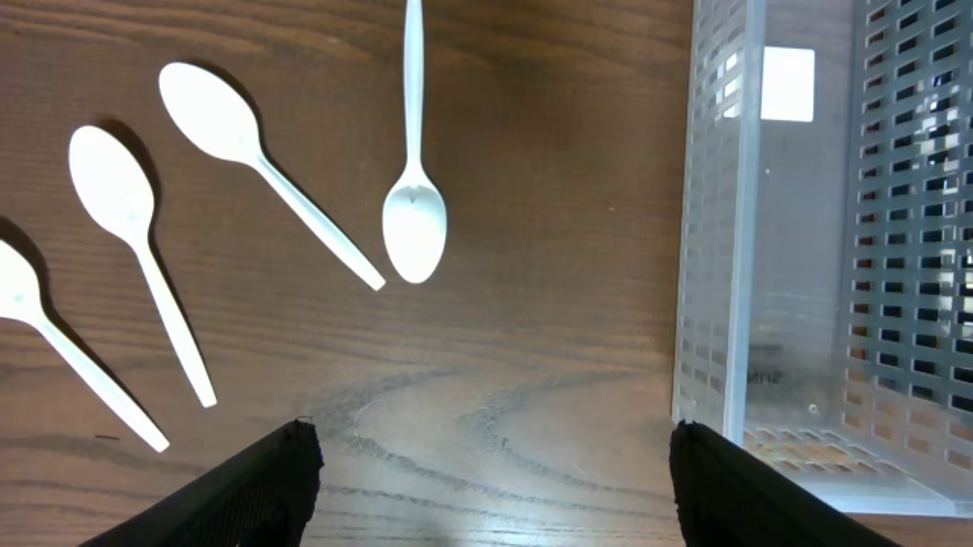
[INFO] tool-frame move to the spoon near (210, 113) (millimeters; use signs: + is right and down and forward): [-161, -32, 223]
[INFO] gripper tip distance to the white basket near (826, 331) (millimeters): 299
